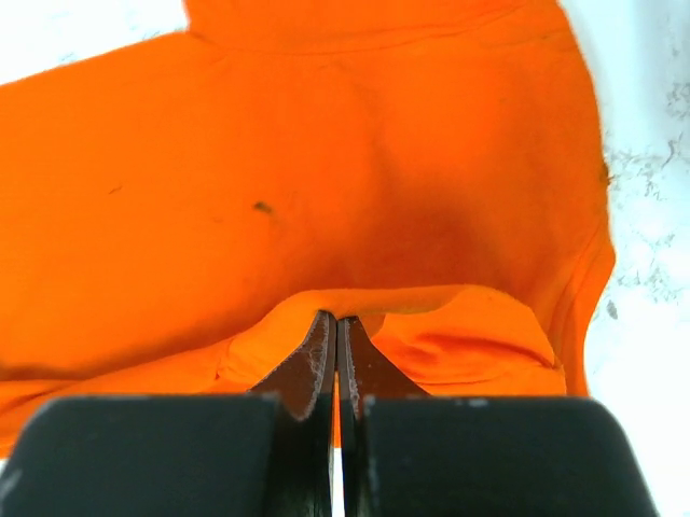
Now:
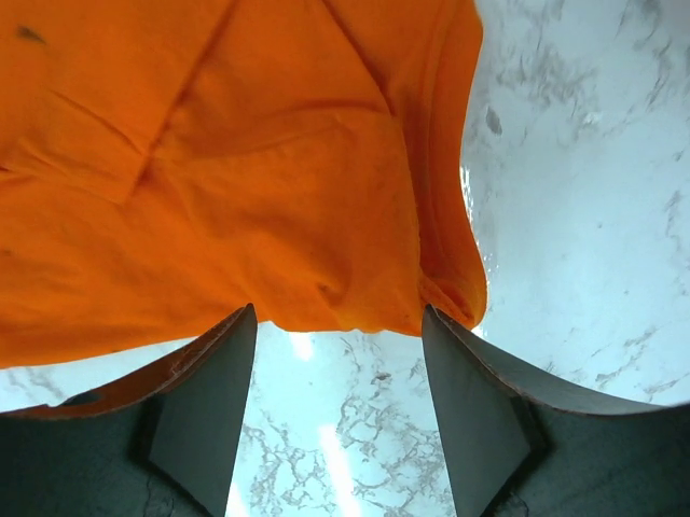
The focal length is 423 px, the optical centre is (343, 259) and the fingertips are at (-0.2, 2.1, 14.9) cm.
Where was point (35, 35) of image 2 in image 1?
[266, 208]
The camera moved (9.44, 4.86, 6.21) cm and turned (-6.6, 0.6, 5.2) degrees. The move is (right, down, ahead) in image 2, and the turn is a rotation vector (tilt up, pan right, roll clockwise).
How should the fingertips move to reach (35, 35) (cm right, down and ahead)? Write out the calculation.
In image 1: (266, 208)
Lens distortion: small
With the camera's turn undone = (266, 208) rotated by (6.6, -0.6, -5.2) degrees = (253, 165)
Disparity in x = 253 - 35 = 218 px
Pixels from centre = 253 - 343 = -90 px
Depth = (focal length · move right - pixels from centre · move ahead) / disparity = (423 · 9.44 - (-90) · 6.21) / 218 = (3993.12 - (-558.9)) / 218 = 4552.02 / 218 = 20.9 cm
Right of the camera ≈ -15.4 cm
Down from the camera ≈ -11.3 cm
Offset = (right, down, depth) - fingertips = (-15.4, -11.3, 20.9) - (-0.2, 2.1, 14.9) = (-15.2, -13.4, 6.0) cm
Is that point where the fingertips would close? no
